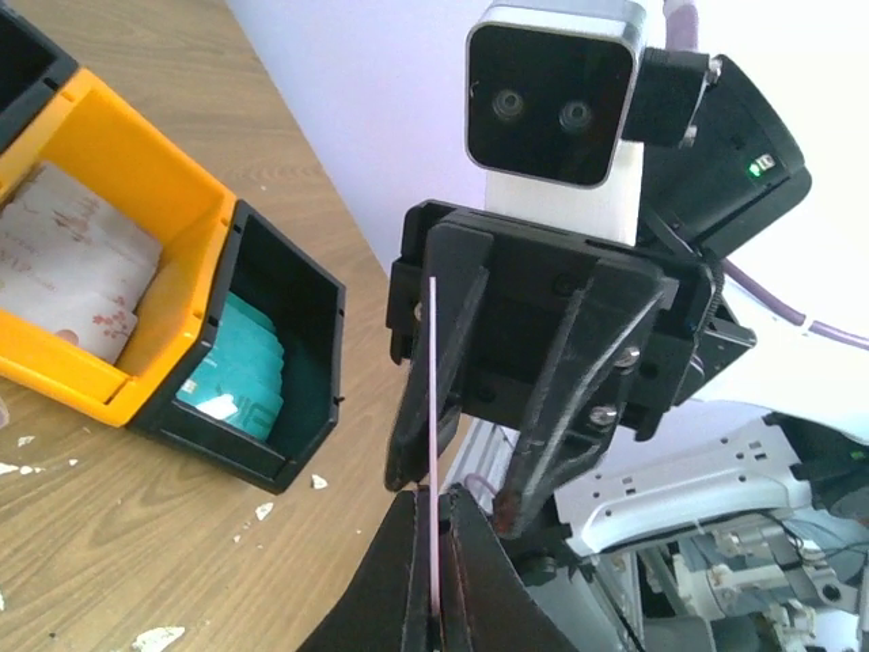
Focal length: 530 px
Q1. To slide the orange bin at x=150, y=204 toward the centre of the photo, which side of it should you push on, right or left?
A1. left

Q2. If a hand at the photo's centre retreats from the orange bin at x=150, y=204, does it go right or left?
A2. right

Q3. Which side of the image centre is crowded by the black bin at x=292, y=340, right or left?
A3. left

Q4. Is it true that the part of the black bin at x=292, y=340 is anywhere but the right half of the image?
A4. yes

